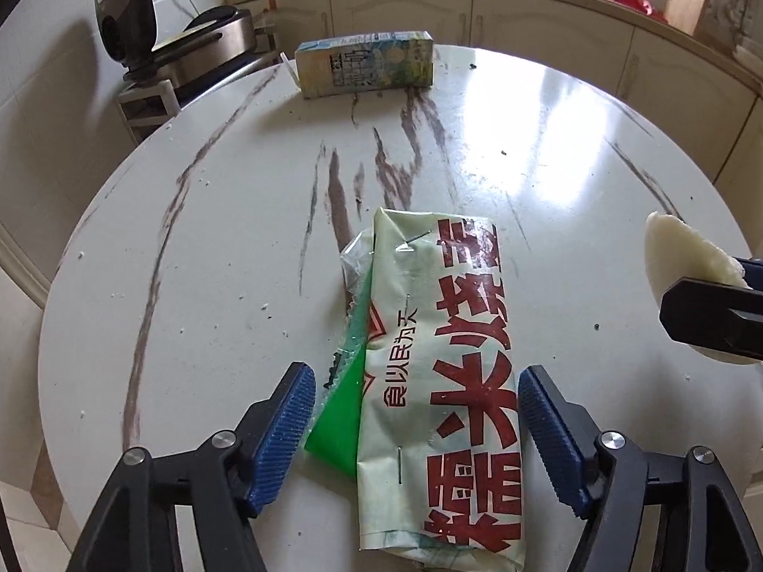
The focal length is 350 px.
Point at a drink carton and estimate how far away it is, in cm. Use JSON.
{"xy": [365, 64], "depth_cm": 28.4}
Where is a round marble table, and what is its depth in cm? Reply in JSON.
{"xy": [192, 255], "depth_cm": 19.2}
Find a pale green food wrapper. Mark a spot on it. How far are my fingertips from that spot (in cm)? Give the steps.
Where the fingertips would meet: pixel (413, 368), depth ≈ 13.1 cm
Pale green food wrapper: pixel (441, 371), depth ≈ 11.0 cm
Forward = object depth − fingertip depth = 11.0 − 13.1 = -2.1 cm
Right of the fingertips ≈ 0.9 cm
Down from the fingertips ≈ -0.4 cm
Distance = √(forward² + right² + down²) = √((-2.1)² + 0.9² + (-0.4)²) = 2.3 cm
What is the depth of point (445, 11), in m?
0.749
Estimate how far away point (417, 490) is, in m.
0.094
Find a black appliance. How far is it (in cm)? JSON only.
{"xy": [192, 45], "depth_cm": 58.6}
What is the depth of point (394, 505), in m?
0.093
